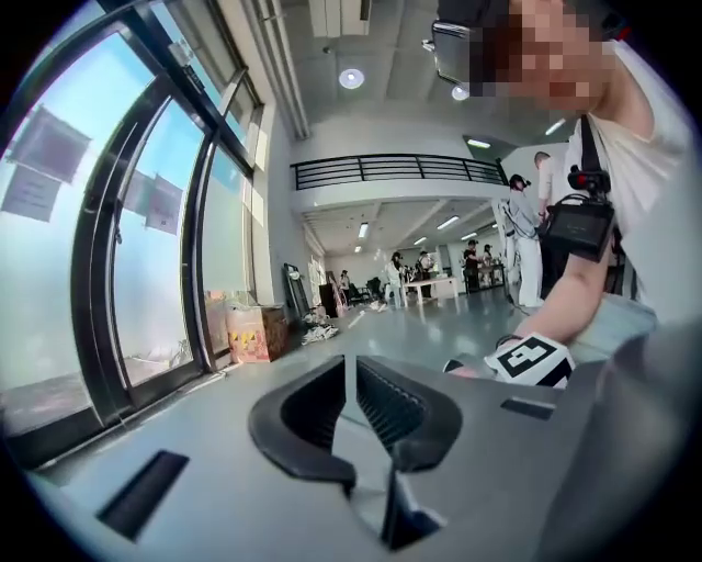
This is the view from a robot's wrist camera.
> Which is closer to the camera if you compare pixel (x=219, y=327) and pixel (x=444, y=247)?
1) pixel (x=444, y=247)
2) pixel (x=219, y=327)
2)
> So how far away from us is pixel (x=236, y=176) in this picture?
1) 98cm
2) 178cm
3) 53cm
2)
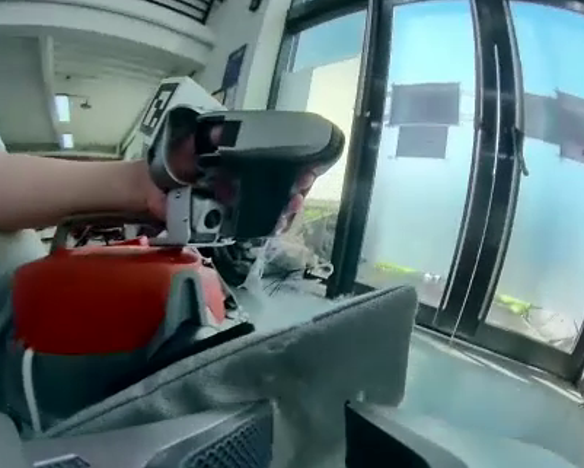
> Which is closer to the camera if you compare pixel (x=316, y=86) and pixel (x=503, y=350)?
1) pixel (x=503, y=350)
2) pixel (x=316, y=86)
1)
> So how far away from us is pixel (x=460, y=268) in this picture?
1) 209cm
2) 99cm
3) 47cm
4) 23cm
2)
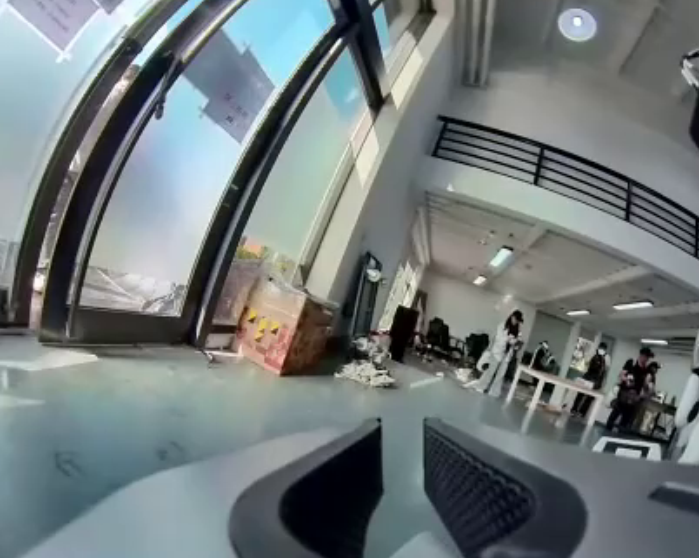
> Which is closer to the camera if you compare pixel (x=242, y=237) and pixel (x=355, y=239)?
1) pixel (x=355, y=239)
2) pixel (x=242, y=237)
2)
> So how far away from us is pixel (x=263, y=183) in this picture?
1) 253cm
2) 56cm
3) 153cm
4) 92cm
3)
